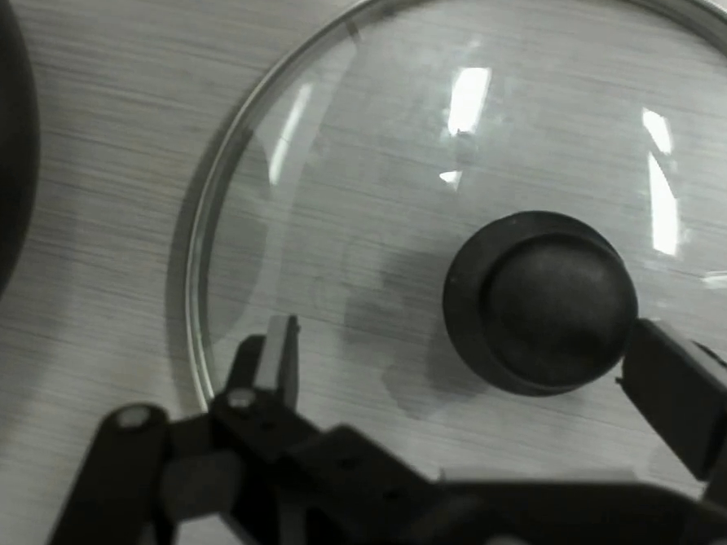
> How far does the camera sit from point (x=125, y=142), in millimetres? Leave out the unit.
238
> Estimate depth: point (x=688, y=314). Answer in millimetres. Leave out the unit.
232
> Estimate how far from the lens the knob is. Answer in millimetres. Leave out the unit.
179
